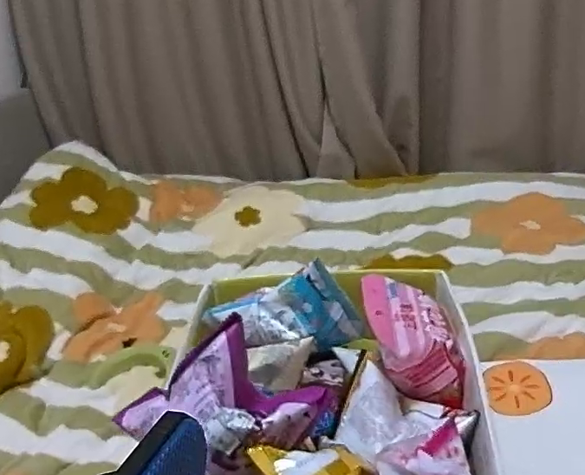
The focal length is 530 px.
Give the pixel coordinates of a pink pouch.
column 421, row 344
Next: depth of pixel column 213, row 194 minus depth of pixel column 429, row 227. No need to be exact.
Approx. 1 ft
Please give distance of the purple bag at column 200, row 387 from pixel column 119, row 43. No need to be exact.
Approx. 5 ft
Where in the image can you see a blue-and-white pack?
column 295, row 314
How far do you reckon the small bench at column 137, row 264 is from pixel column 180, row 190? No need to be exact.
Not in the image
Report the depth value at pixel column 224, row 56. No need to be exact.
Approx. 5 ft
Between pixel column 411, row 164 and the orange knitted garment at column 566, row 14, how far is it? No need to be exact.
Not visible
